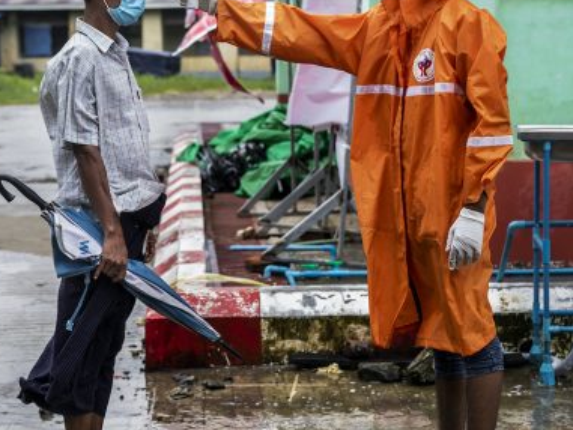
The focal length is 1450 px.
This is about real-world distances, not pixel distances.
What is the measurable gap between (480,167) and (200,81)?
40.2m

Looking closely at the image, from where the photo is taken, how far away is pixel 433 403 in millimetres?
6493

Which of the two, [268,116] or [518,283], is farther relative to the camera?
[268,116]

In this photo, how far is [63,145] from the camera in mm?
5055

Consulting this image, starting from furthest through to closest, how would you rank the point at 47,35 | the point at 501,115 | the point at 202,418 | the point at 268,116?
the point at 47,35, the point at 268,116, the point at 202,418, the point at 501,115

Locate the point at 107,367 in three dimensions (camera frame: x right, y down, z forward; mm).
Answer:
(-655, 558, 5301)

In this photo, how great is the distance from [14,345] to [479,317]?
12.3 feet

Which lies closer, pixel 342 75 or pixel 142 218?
pixel 142 218

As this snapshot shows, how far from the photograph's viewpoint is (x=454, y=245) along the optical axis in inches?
192

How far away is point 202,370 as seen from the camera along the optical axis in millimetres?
7207

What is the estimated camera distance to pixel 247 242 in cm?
1035

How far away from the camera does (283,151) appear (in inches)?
508

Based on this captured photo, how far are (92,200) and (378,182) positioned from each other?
1.01 m

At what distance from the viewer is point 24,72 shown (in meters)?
49.2

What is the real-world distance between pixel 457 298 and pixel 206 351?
2.50m

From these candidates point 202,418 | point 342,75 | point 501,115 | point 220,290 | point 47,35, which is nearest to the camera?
point 501,115

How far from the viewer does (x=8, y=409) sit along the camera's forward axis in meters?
6.56

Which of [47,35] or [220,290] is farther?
[47,35]

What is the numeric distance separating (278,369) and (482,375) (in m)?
2.30

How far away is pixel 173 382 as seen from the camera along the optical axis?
697 centimetres

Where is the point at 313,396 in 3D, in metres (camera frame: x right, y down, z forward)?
(0.12, 0.83, 6.68)

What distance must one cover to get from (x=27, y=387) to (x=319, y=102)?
15.4 feet

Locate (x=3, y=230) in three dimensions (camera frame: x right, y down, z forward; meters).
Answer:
(-2.49, 0.14, 12.70)
